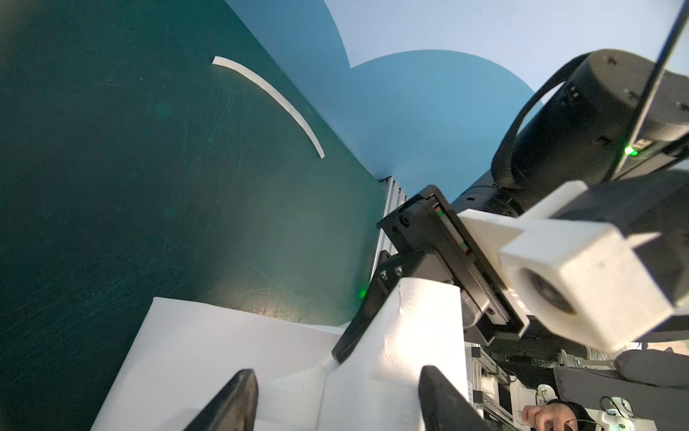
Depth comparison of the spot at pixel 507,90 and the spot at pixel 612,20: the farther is the spot at pixel 507,90.
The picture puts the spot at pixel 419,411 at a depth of 89 mm.
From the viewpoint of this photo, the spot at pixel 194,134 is 293 mm away.
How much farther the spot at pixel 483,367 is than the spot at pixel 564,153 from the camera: 598 mm.
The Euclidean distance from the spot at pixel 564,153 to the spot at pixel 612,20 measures 377 mm.
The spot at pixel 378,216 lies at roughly 540 mm from the camera.
